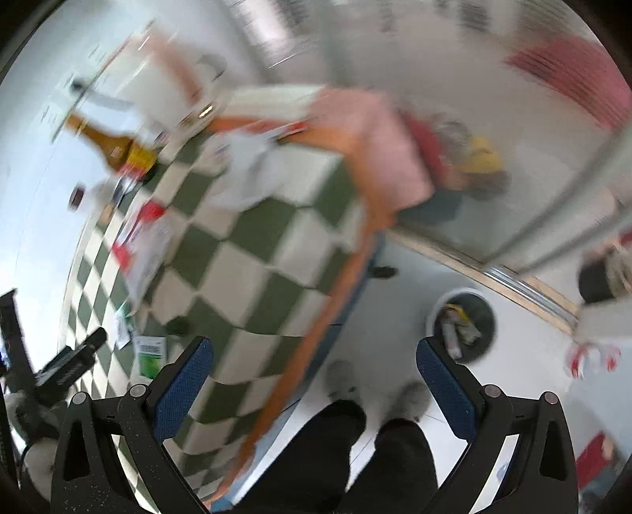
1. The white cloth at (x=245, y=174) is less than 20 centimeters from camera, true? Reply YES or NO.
NO
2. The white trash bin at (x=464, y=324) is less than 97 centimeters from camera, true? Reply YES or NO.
YES
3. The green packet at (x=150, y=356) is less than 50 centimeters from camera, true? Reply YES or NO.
YES
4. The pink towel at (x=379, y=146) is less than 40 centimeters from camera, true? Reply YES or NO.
YES
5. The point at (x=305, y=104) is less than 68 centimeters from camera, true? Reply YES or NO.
YES
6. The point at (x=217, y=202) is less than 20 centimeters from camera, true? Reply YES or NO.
NO
